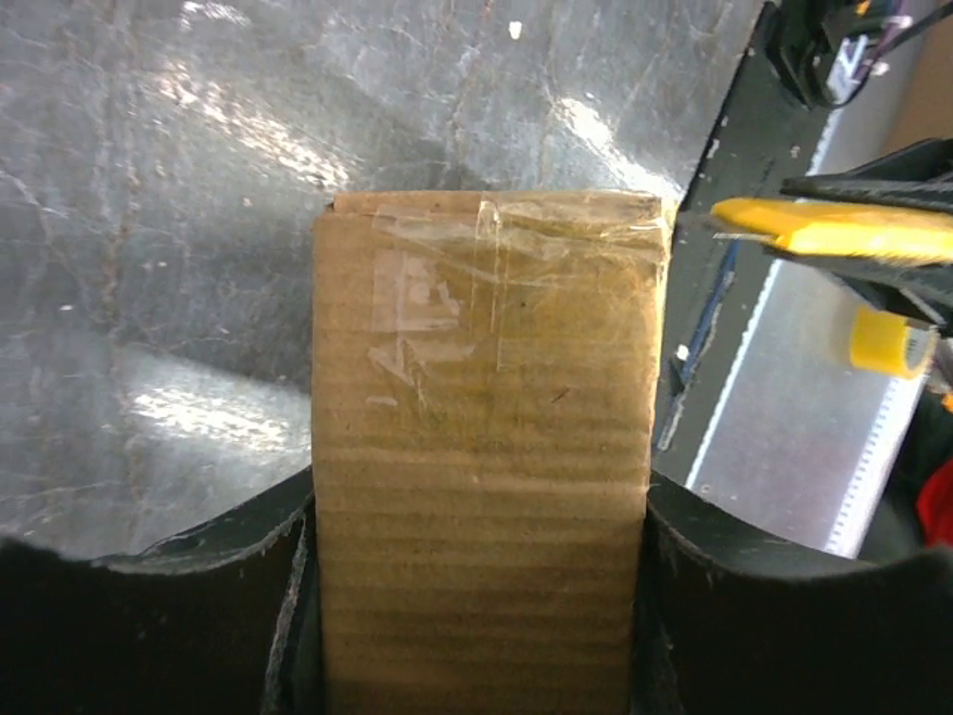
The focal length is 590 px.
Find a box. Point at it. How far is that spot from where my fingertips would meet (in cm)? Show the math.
Where the fingertips would meet: at (478, 433), depth ≈ 14.9 cm
Box: at (487, 323), depth ≈ 8.2 cm
Forward = object depth - fingertip depth = 8.2 - 14.9 = -6.7 cm
Right of the fingertips ≈ 0.2 cm
Down from the fingertips ≈ -2.4 cm
Total distance = √(forward² + right² + down²) = √((-6.7)² + 0.2² + (-2.4)²) = 7.1 cm
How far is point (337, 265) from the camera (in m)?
0.082
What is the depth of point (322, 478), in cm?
8.6
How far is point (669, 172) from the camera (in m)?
0.331
